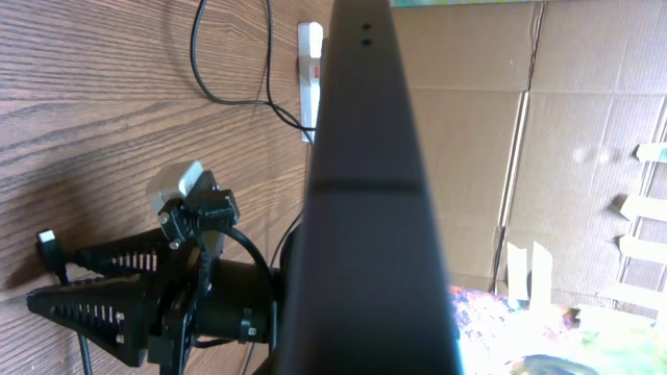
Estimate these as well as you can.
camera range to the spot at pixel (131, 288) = 0.208 metres
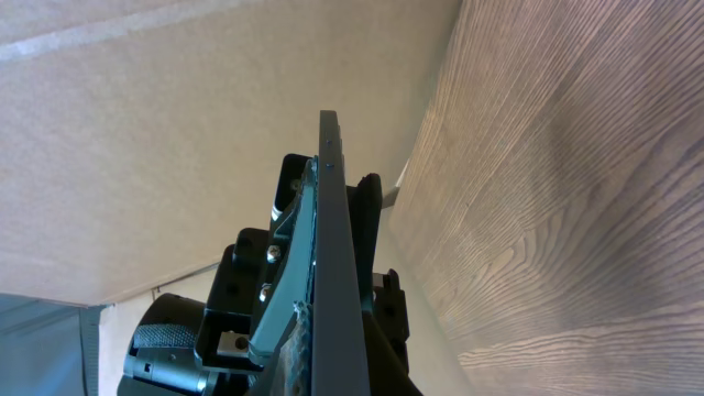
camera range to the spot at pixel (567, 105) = 0.328 metres
